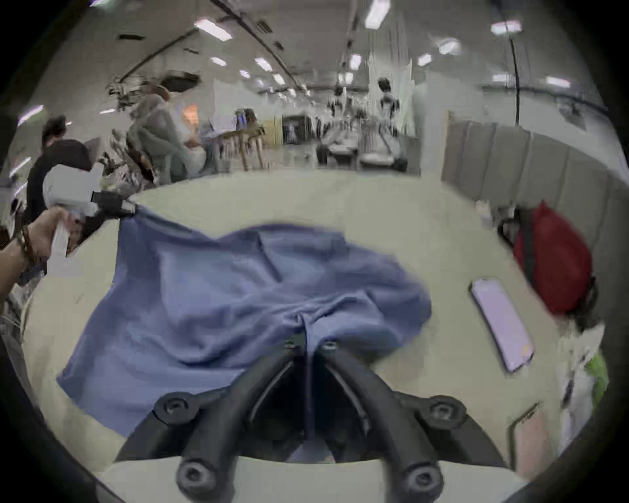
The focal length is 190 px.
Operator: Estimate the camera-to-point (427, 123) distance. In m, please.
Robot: 1.93 meters.
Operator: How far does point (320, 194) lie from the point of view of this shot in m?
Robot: 0.53 meters.
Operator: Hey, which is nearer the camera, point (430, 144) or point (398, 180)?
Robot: Point (398, 180).
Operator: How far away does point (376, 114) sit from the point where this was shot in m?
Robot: 2.03 meters.
